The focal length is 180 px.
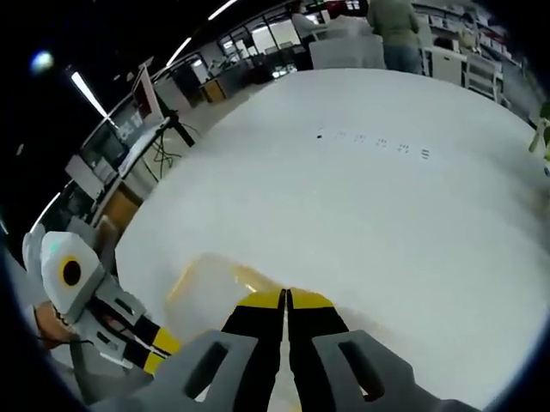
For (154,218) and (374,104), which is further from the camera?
(154,218)

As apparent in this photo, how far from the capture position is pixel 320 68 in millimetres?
944

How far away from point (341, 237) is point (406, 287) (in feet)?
0.34

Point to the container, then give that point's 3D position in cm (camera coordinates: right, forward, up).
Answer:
[210,287], at (-10.7, 23.7, -11.8)

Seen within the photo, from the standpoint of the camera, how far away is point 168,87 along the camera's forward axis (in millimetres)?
3778

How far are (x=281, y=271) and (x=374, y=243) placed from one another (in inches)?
4.69

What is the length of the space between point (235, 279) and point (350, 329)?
0.16 metres

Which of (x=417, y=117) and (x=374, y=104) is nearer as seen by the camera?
(x=417, y=117)

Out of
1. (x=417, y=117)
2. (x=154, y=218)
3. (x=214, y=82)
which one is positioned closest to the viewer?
(x=417, y=117)

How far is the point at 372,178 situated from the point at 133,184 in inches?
90.70

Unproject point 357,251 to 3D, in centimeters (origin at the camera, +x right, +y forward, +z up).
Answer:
(8.8, 19.9, -5.0)

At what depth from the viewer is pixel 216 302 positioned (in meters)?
0.22

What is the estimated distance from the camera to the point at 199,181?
1.378ft

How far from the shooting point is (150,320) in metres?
0.11

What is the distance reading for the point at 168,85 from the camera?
12.225 ft

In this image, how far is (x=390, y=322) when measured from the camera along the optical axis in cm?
13.7

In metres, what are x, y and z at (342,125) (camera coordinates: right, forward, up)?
(0.130, 0.351, 0.180)

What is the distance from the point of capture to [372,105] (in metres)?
0.37
